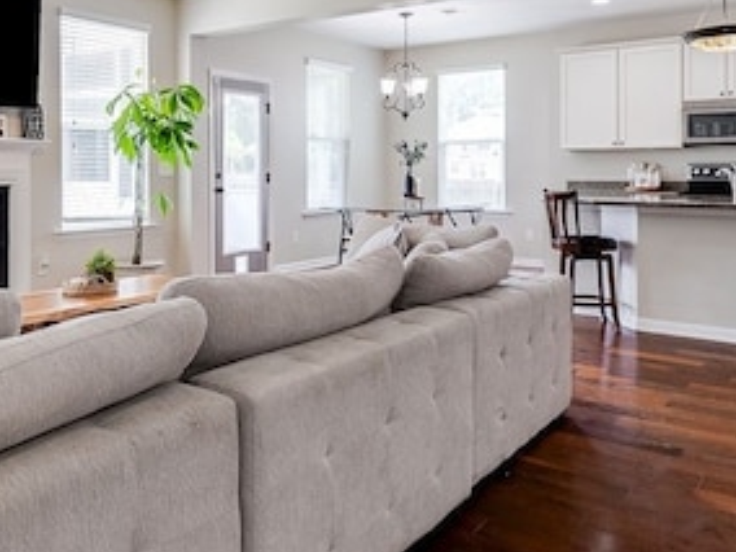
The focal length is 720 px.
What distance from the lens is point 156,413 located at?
4.77ft

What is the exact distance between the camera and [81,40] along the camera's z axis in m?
5.28

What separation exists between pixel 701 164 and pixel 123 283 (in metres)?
5.79

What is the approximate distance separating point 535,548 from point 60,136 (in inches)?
175

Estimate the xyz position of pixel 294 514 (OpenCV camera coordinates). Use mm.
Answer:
(-184, 550, 1757)

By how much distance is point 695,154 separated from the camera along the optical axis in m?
7.42

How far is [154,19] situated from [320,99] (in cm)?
269

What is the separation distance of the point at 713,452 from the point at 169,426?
2.56 m

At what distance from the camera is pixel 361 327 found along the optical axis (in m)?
2.26

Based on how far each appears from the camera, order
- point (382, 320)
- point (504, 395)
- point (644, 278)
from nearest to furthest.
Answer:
1. point (382, 320)
2. point (504, 395)
3. point (644, 278)

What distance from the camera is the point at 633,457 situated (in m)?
3.13

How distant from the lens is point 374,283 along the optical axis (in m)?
2.30

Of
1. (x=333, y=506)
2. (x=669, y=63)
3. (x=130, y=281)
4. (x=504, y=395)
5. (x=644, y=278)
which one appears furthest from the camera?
(x=669, y=63)

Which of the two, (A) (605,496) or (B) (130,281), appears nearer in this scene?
(A) (605,496)

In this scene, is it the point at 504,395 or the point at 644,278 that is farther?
the point at 644,278

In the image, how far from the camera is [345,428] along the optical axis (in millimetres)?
1908

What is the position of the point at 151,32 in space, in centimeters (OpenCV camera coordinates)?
(-186, -208, 578)

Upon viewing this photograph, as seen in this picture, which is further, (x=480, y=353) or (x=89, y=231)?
(x=89, y=231)

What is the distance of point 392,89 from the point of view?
809 cm

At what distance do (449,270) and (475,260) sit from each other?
0.81ft

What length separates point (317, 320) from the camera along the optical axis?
2.05m

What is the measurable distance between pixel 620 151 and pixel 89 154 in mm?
5409

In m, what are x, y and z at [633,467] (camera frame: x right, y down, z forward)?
(1.02, 0.72, 3.03)
